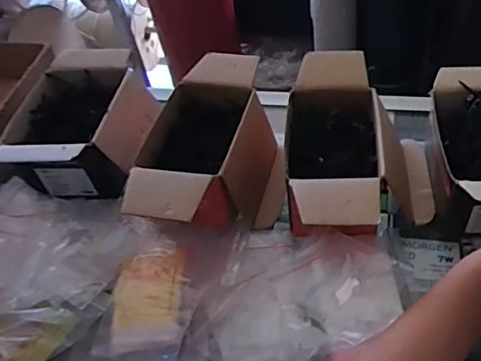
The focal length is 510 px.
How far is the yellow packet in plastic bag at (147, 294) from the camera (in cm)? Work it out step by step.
Opposite edges: (155, 248), (149, 349)
Physical size ≈ 8.5 cm
Apparent size = √((155 − 149)² + (349 − 248)²) = 101 px
Depth = focal length × physical size ÷ apparent size = 510 × 8.5 ÷ 101 = 42.9 cm
